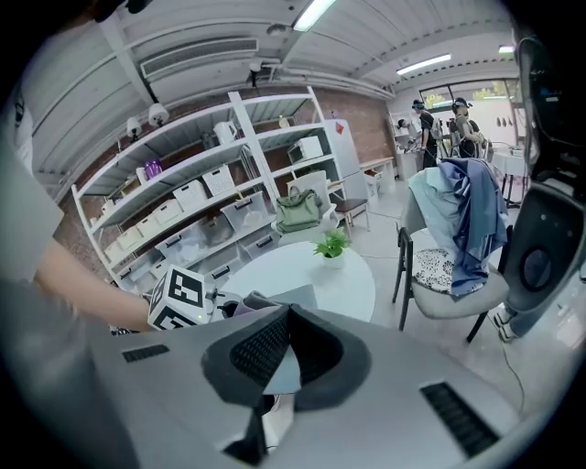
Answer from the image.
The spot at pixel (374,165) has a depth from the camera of 219 centimetres.
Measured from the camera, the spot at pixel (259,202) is 130 centimetres away.
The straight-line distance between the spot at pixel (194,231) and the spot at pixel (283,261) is 105 centimetres.
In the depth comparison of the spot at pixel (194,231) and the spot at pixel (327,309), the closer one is the spot at pixel (327,309).
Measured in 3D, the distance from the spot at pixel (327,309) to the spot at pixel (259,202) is 121 centimetres.
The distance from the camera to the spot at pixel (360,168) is 205 centimetres.
